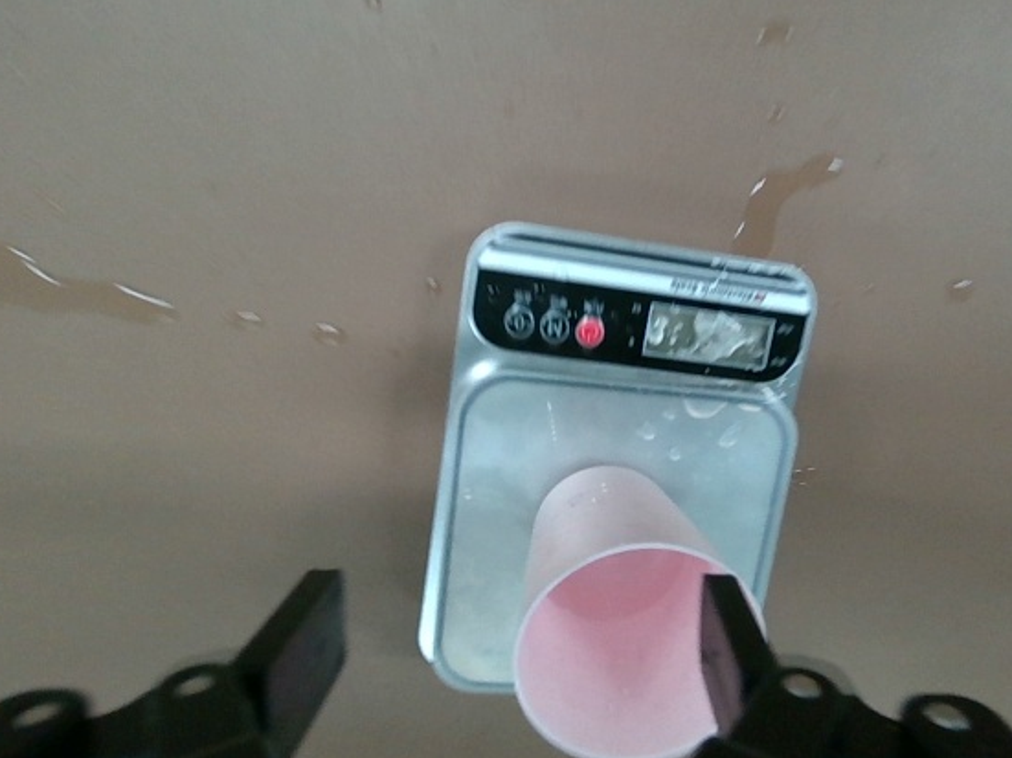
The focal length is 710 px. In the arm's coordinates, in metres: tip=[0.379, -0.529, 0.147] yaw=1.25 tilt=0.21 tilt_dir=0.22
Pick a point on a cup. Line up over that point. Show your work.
Cup: at (608, 683)
Spot straight below the gripper: (507, 409)
Offset right in the picture ≈ 0.029 m
Offset up in the picture ≈ -0.071 m
Picture right, in the arm's axes = (cos(yaw), sin(yaw)) = (cos(1.25), sin(1.25)) = (0.315, 0.949)
Picture up, in the arm's axes = (-sin(yaw), cos(yaw)) = (-0.949, 0.315)
Move = offset right * picture right + offset up * picture up = 0.029 * (0.315, 0.949) + (-0.071) * (-0.949, 0.315) = (0.077, 0.005) m
New position = tip + move = (0.379, -0.529) + (0.077, 0.005) = (0.456, -0.524) m
Distance to move = sqrt(0.077^2 + 0.005^2) = 0.077 m
Lined up already (within 0.02 m)? 0.077 >= 0.02, so no
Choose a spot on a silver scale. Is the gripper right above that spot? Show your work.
Silver scale: at (649, 358)
Spot straight below the gripper: (507, 409)
Offset right in the picture ≈ 0.056 m
Offset up in the picture ≈ 0.018 m
Picture right, in the arm's axes = (cos(yaw), sin(yaw)) = (cos(1.25), sin(1.25)) = (0.315, 0.949)
Picture up, in the arm's axes = (-sin(yaw), cos(yaw)) = (-0.949, 0.315)
Move = offset right * picture right + offset up * picture up = 0.056 * (0.315, 0.949) + 0.018 * (-0.949, 0.315) = (0.001, 0.059) m
New position = tip + move = (0.379, -0.529) + (0.001, 0.059) = (0.380, -0.470) m
Distance to move = sqrt(0.001^2 + 0.059^2) = 0.059 m
Lined up (within 0.02 m)? 0.059 >= 0.02, so no
